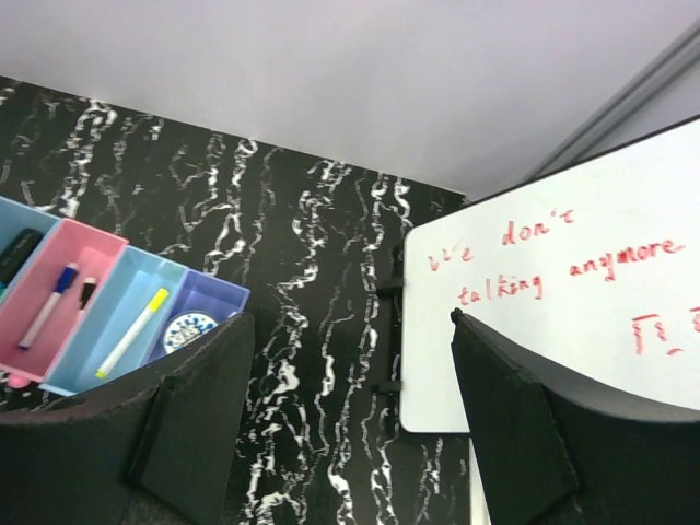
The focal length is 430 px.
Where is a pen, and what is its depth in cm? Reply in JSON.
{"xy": [161, 294], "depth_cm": 53.3}
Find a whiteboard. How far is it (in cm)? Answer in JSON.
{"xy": [586, 251], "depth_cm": 44.9}
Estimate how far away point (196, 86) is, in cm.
58.3
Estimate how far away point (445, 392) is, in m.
0.508
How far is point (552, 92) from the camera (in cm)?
52.9
